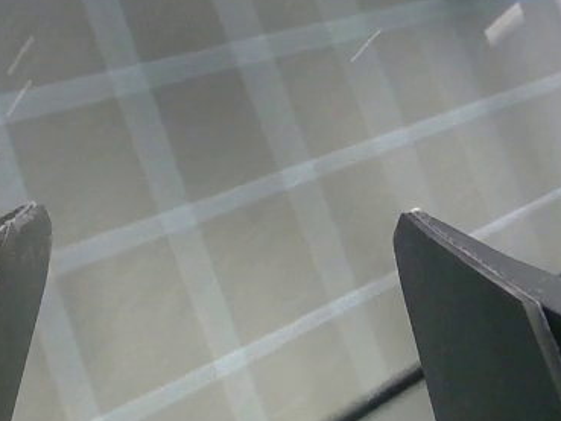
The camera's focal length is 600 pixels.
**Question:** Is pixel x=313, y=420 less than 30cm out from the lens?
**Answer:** no

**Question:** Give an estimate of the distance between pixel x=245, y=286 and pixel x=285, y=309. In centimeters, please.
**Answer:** The direct distance between pixel x=245, y=286 and pixel x=285, y=309 works out to 3.7cm.

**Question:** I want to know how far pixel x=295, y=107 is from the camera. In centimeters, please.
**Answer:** Relative to the camera, pixel x=295, y=107 sits at a depth of 50.2cm.

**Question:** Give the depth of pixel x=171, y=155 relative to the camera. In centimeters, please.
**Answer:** Pixel x=171, y=155 appears at a camera distance of 44.0cm.

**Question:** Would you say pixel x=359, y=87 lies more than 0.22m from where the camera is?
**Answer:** yes

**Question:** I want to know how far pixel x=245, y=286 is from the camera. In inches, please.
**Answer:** Pixel x=245, y=286 has a depth from the camera of 17.8in.

